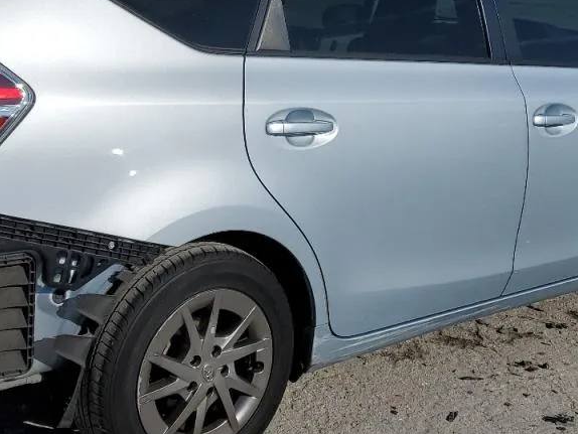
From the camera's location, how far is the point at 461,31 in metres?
3.96

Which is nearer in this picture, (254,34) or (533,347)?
(254,34)

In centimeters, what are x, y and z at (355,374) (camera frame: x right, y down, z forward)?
(26, 60, 430)

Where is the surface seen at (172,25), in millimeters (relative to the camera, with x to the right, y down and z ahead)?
(-337, -554, 3171)

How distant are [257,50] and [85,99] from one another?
63 centimetres

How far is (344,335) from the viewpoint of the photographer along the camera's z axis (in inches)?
146

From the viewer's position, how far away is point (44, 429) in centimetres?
372

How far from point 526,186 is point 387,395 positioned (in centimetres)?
92

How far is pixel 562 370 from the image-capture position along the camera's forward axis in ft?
14.5

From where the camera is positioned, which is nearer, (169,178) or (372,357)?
(169,178)

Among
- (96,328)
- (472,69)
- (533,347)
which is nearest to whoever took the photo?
(96,328)

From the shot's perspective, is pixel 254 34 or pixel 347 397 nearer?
pixel 254 34

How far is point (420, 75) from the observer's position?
148 inches

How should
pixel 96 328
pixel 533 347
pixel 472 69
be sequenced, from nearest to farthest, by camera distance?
pixel 96 328 < pixel 472 69 < pixel 533 347

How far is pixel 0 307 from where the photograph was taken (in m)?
2.90

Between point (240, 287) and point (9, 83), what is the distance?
0.93 m

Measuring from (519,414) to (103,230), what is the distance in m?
1.81

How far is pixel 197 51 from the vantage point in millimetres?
3193

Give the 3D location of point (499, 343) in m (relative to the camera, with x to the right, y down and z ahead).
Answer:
(0.87, 0.53, 4.67)

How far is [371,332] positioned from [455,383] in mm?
619

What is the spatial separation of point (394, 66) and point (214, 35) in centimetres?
71

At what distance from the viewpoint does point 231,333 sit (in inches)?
131

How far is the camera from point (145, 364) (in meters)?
3.11
